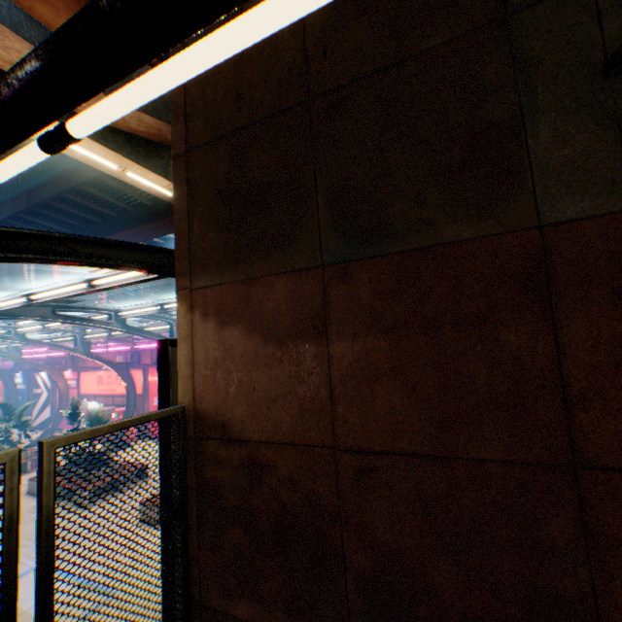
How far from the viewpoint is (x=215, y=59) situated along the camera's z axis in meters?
1.12

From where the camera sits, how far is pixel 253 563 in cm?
273

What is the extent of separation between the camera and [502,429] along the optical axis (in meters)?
2.02

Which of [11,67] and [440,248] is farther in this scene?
[11,67]

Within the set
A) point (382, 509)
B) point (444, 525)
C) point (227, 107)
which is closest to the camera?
point (444, 525)

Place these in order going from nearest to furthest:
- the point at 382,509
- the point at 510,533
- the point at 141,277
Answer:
the point at 510,533
the point at 382,509
the point at 141,277

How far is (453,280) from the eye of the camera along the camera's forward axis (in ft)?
7.23

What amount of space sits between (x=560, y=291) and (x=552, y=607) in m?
1.91

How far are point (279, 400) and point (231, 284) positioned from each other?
120cm

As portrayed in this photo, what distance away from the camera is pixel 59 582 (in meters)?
7.60

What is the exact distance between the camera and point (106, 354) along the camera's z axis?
2236cm

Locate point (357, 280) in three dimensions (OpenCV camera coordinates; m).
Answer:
(0.37, -0.25, 2.50)

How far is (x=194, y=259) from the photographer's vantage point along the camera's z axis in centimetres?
326

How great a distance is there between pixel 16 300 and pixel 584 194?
10476 mm

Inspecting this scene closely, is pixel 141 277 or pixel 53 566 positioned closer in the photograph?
pixel 53 566

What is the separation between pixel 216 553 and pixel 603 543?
2940 mm

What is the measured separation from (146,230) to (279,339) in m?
22.4

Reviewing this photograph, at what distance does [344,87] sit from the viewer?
8.73 ft

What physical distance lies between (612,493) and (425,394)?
1.11 meters

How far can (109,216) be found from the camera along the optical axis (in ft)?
72.5

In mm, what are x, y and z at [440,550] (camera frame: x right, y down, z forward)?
(887, 1638, 2127)

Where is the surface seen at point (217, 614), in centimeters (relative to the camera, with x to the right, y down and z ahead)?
(-86, 278, 285)
